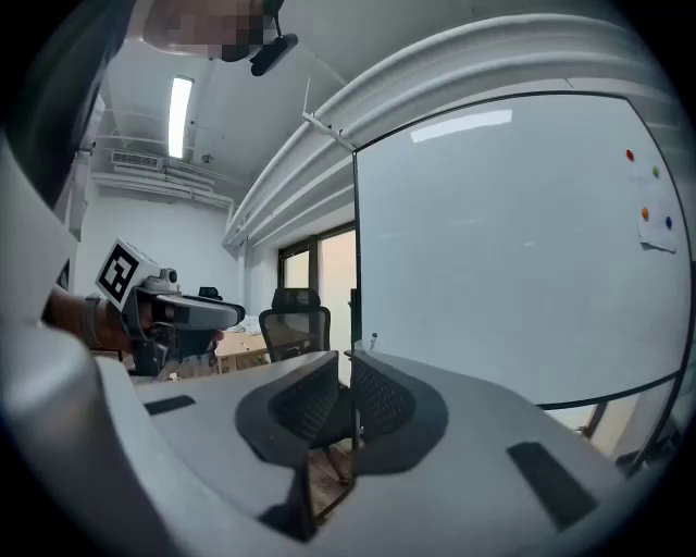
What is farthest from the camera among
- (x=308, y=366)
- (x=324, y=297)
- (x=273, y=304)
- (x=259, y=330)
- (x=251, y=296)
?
(x=251, y=296)

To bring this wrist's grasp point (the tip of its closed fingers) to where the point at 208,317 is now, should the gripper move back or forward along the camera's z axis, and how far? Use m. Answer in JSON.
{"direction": "forward", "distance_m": 0.045}

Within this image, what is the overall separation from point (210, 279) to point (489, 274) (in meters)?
3.179

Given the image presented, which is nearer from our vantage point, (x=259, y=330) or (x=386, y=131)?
(x=386, y=131)

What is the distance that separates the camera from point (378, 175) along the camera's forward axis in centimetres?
53.3

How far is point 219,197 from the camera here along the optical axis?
82.79 inches

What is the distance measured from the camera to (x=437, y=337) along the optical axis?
39.4 centimetres

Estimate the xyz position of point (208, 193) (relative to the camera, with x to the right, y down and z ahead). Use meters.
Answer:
(-2.219, -1.229, 1.970)

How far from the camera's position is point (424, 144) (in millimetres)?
431

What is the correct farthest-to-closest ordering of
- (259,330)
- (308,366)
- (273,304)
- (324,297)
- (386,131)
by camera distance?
(324,297)
(259,330)
(273,304)
(386,131)
(308,366)

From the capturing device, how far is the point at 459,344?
357 millimetres

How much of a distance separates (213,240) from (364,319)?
296.9cm

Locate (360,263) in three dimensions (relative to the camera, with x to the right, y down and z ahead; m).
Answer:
(0.039, -0.025, 0.561)

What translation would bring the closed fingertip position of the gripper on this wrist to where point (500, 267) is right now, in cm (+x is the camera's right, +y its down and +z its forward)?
(37.1, -6.3, 20.6)

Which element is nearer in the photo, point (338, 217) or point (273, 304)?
point (273, 304)

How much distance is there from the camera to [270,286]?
2.229 metres

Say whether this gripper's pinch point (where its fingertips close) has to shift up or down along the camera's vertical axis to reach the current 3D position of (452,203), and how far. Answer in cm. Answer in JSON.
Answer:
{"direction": "up", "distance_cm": 23.7}

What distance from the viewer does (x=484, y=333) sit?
323mm

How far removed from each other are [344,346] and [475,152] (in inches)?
65.64

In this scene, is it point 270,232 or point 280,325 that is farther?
point 270,232

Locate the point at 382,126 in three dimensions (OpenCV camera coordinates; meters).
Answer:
(0.181, -0.795, 0.724)

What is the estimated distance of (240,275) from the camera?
236.6 cm

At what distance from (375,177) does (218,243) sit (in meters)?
2.920

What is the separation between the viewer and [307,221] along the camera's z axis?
5.044 feet

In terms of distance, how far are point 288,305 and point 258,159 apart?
2.316 m

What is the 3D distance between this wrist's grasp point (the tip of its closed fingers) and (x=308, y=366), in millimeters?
29

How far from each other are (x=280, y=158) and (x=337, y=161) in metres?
0.387
